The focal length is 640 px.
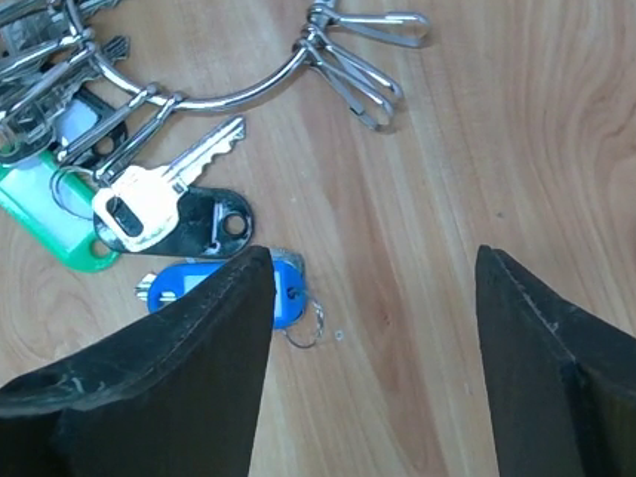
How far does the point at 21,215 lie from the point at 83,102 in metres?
0.039

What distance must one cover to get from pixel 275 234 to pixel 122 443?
0.456ft

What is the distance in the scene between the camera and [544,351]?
0.087 metres

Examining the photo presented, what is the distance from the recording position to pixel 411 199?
20.2cm

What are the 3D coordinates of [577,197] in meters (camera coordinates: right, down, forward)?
(0.085, -0.013, 0.200)

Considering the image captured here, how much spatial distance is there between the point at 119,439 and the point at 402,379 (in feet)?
0.493

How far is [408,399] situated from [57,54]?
0.156 meters

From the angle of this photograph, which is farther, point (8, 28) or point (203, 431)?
point (8, 28)

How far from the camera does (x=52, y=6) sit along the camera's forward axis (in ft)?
0.643

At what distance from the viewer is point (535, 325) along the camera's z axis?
0.095 meters

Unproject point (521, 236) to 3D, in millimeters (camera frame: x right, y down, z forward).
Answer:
(66, -1, 202)

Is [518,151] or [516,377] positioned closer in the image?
[516,377]

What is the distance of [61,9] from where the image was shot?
0.198 m

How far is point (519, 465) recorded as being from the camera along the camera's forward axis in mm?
104

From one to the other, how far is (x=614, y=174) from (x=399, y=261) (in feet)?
0.250

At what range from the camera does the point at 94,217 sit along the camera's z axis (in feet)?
0.661

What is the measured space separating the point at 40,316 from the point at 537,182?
0.163 meters

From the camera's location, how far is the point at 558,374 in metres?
0.080

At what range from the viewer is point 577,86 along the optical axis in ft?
0.646

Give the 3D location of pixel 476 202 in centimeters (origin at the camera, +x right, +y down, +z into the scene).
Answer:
(5.2, -1.2, 20.1)

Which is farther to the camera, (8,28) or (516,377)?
(8,28)
